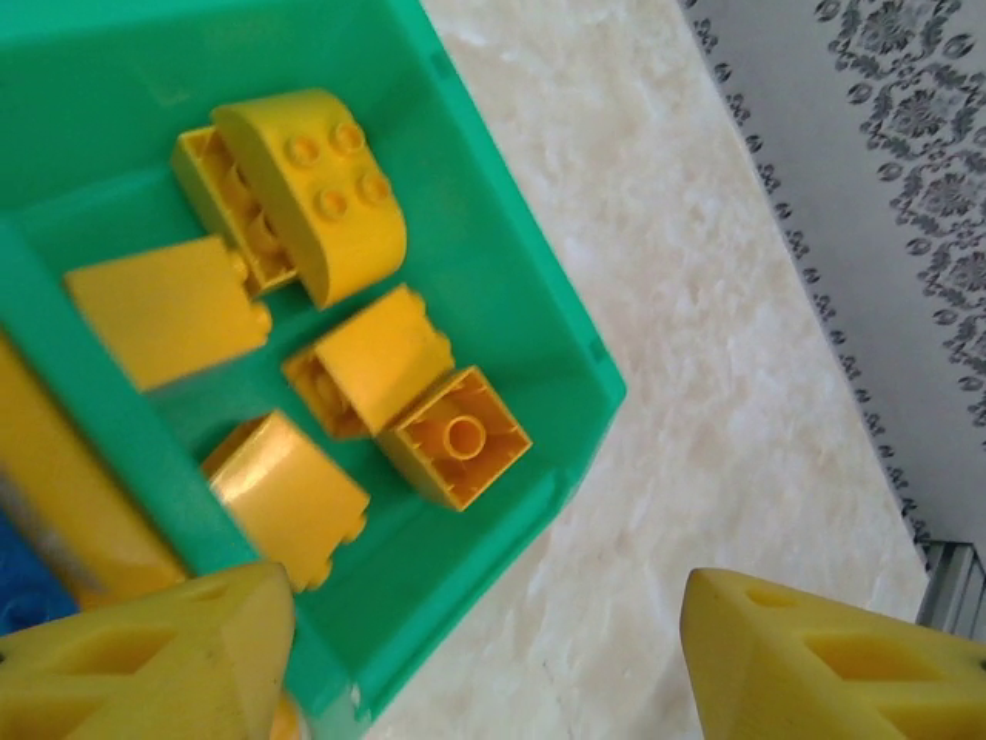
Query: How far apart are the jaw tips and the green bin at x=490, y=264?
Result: approximately 0.108 meters
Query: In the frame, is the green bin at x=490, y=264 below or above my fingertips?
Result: above
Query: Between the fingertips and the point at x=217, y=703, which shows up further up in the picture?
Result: the fingertips
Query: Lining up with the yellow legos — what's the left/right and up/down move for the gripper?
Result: left: 0.044 meters, then up: 0.045 meters
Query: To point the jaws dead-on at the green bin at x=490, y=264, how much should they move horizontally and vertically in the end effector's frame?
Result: right: 0.001 meters, then up: 0.023 meters
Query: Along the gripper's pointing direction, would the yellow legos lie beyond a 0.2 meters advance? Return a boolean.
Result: false
